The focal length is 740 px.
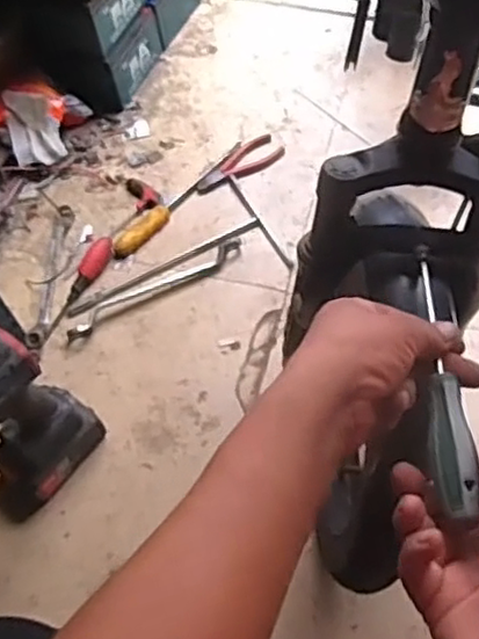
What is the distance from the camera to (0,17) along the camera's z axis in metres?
1.08

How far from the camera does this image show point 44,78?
1.15m

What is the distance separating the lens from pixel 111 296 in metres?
1.01

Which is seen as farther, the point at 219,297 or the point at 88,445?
the point at 219,297

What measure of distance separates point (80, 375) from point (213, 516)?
2.044 ft

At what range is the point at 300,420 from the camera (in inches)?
15.62

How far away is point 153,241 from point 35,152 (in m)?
0.24

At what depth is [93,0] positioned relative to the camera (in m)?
1.04

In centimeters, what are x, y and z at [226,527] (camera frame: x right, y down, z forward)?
(-0.5, 9.6, 36.1)

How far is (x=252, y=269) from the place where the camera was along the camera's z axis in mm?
1017

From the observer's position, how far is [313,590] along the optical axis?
0.82 metres

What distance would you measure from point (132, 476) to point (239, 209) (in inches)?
15.68

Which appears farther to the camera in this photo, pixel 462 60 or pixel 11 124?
pixel 11 124

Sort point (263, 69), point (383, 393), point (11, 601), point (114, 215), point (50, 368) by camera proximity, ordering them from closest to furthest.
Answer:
1. point (383, 393)
2. point (11, 601)
3. point (50, 368)
4. point (114, 215)
5. point (263, 69)

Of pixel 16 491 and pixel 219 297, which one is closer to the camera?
pixel 16 491

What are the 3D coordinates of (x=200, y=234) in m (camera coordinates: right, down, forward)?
(-0.055, -0.122, 1.054)

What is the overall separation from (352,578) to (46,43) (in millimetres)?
892

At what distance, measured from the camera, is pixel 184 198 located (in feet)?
3.54

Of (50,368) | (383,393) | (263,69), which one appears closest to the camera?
(383,393)

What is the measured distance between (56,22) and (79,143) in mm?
187

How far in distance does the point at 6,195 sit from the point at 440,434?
2.760 ft

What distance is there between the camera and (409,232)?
0.55 metres

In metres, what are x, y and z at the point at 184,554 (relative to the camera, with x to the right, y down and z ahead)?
(-0.024, 0.105, 0.353)
